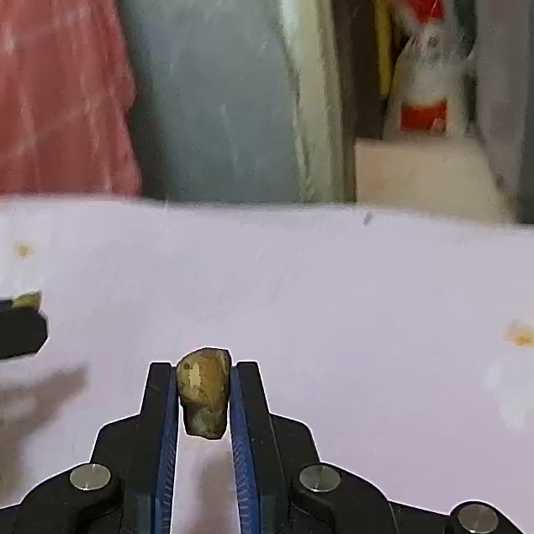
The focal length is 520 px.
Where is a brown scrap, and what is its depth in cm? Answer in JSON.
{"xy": [202, 390], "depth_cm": 11.4}
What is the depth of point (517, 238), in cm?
22.0
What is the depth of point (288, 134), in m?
0.696
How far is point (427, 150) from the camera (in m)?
1.349
